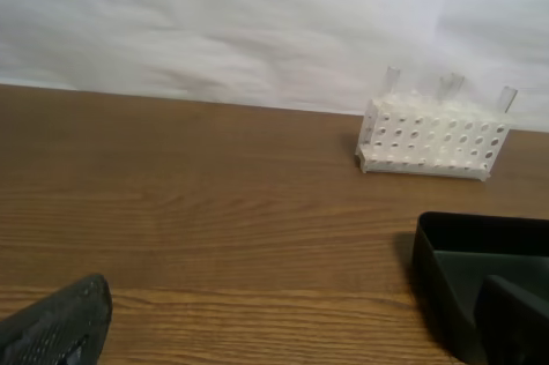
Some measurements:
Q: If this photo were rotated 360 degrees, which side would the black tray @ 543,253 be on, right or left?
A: right
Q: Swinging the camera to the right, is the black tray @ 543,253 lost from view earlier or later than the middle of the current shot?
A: later
